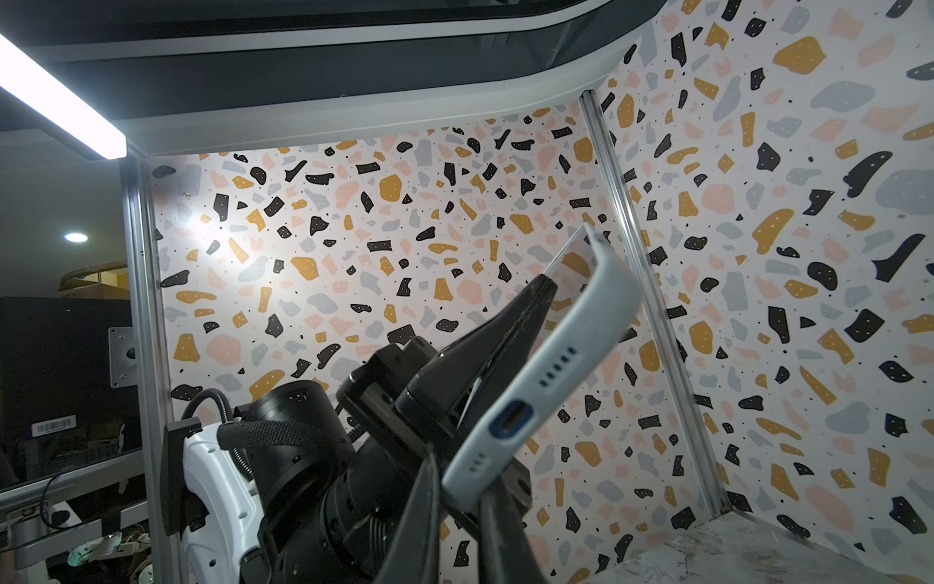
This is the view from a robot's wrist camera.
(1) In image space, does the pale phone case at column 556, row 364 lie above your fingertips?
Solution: Yes.
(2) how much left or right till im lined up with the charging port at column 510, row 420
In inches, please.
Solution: 0.4 in to the right.
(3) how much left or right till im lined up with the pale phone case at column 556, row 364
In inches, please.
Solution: 0.7 in to the right.
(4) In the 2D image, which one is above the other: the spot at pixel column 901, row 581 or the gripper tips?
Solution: The gripper tips.
